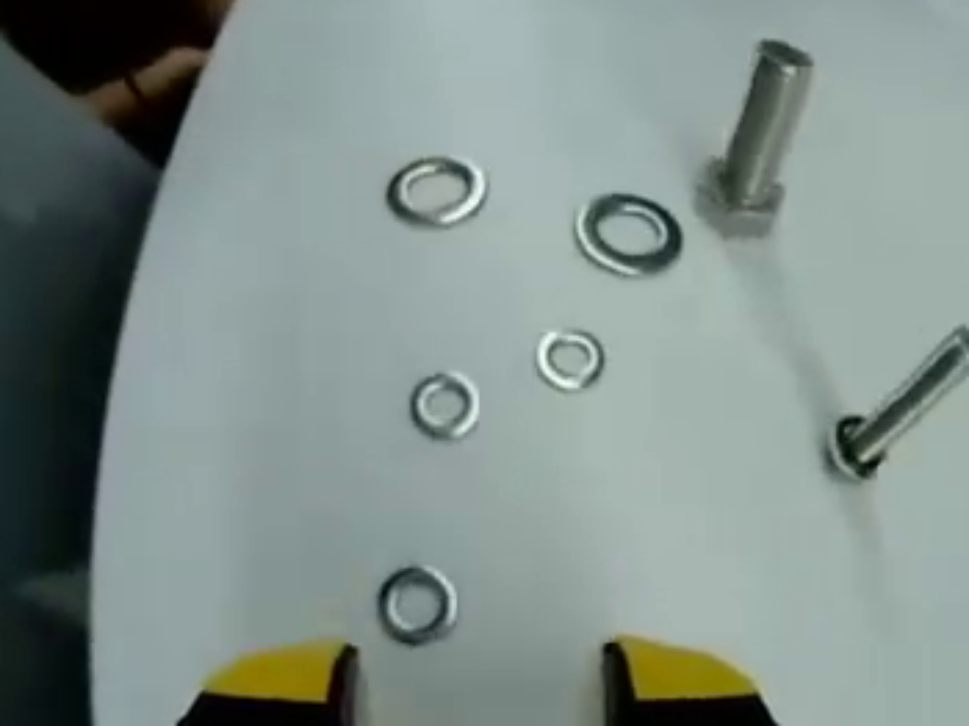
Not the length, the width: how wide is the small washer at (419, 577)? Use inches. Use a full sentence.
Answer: To fit around the small washer at (419, 577), the fingers should spread 0.7 in.
